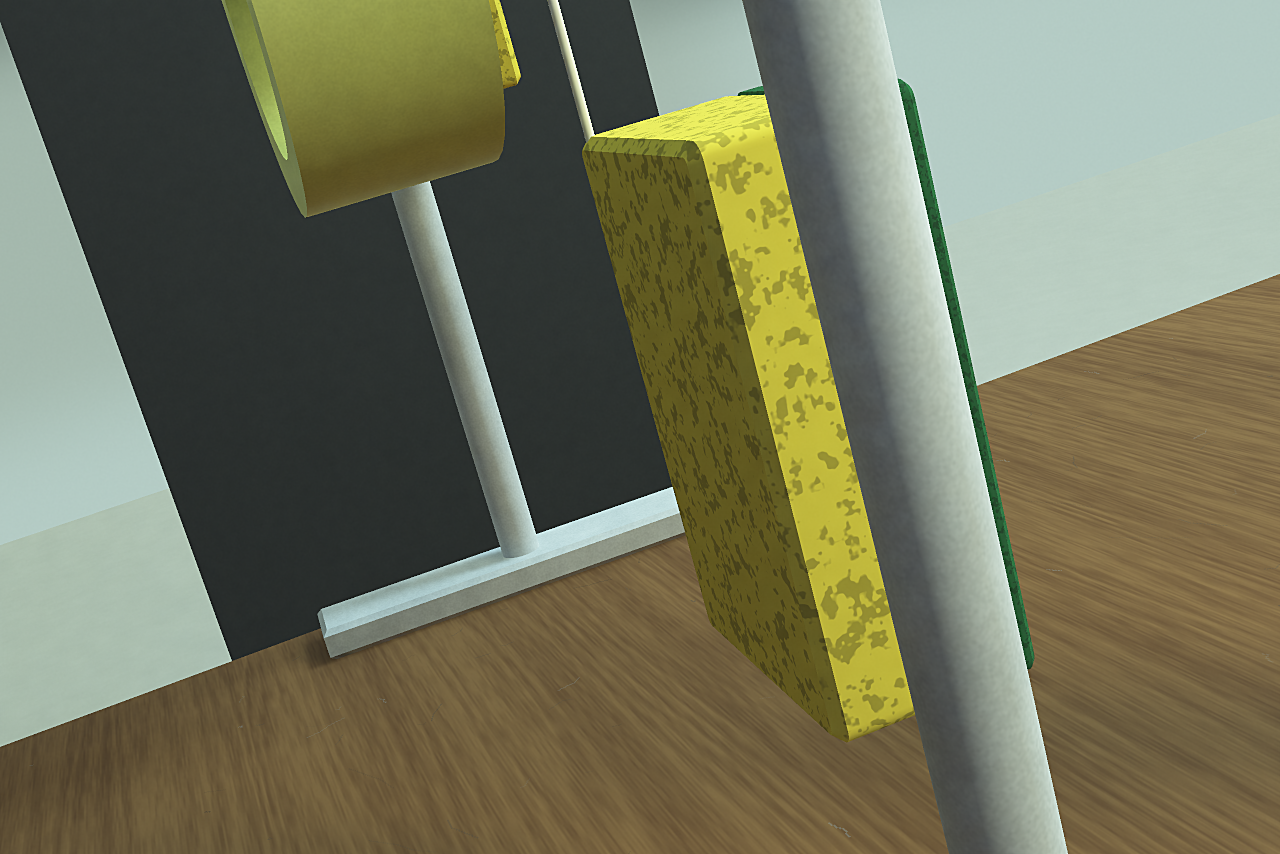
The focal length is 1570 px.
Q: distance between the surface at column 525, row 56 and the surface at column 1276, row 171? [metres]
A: 3.57
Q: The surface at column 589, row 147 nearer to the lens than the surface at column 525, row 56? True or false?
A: true
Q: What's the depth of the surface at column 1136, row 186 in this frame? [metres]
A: 4.71
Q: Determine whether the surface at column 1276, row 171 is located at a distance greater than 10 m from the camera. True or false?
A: false
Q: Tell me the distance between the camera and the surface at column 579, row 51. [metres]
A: 1.38
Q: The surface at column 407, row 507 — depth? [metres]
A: 1.40
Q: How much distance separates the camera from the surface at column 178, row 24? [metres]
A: 1.27
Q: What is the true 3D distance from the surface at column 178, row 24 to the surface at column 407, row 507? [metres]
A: 0.45
